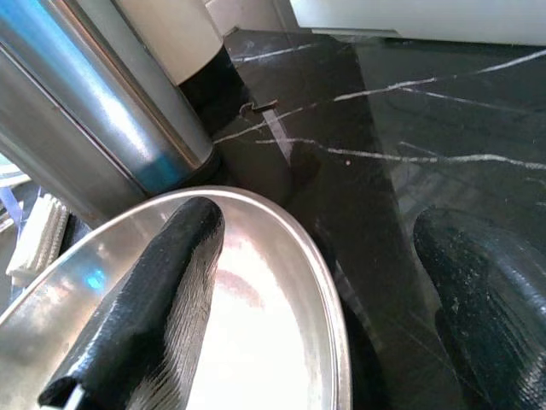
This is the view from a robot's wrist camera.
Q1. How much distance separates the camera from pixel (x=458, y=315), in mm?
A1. 79

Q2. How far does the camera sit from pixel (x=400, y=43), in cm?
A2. 26.4

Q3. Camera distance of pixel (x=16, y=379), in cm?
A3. 16.4

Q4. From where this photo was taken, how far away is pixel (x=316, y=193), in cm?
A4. 18.4

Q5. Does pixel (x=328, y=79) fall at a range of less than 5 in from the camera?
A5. no

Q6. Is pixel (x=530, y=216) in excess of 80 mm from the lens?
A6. yes

